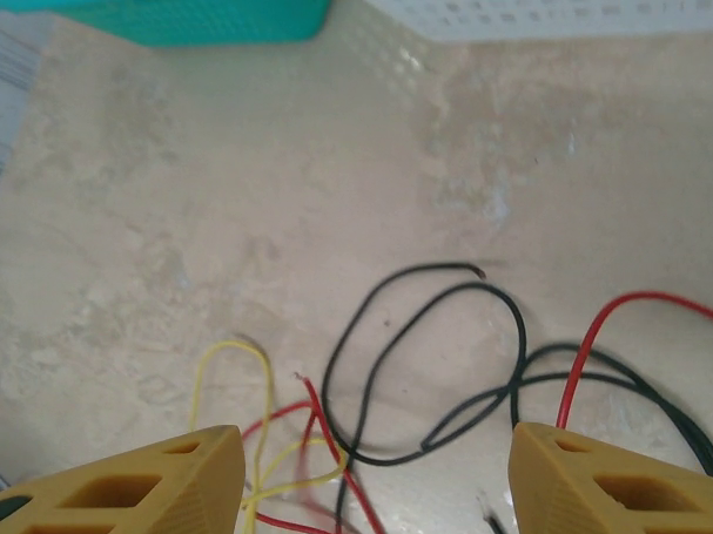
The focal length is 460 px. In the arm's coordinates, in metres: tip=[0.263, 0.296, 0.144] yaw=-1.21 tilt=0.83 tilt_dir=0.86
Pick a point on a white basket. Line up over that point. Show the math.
White basket: at (450, 20)
Going straight down, the gripper lands at: (514, 415)
Error right in the picture ≈ -0.009 m
Error up in the picture ≈ 0.181 m
Picture right, in the arm's axes = (cos(yaw), sin(yaw)) = (cos(-1.21), sin(-1.21)) = (0.353, -0.936)
Picture up, in the arm's axes = (-sin(yaw), cos(yaw)) = (0.936, 0.353)
Move = error right · picture right + error up · picture up = -0.009 · (0.353, -0.936) + 0.181 · (0.936, 0.353) = (0.166, 0.072) m
New position = tip + move = (0.263, 0.296) + (0.166, 0.072) = (0.429, 0.368) m
Length of the move = √(0.166² + 0.072²) = 0.181 m
Lined up before moving (within 0.02 m)? 0.181 ≥ 0.02, so no
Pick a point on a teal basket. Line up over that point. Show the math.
Teal basket: at (147, 22)
Going straight down, the gripper lands at: (514, 415)
Error right in the picture ≈ -0.213 m
Error up in the picture ≈ 0.252 m
Picture right, in the arm's axes = (cos(yaw), sin(yaw)) = (cos(-1.21), sin(-1.21)) = (0.353, -0.936)
Picture up, in the arm's axes = (-sin(yaw), cos(yaw)) = (0.936, 0.353)
Move = error right · picture right + error up · picture up = -0.213 · (0.353, -0.936) + 0.252 · (0.936, 0.353) = (0.161, 0.288) m
New position = tip + move = (0.263, 0.296) + (0.161, 0.288) = (0.424, 0.584) m
Length of the move = √(0.161² + 0.288²) = 0.330 m
Lined up before moving (within 0.02 m)? 0.330 ≥ 0.02, so no
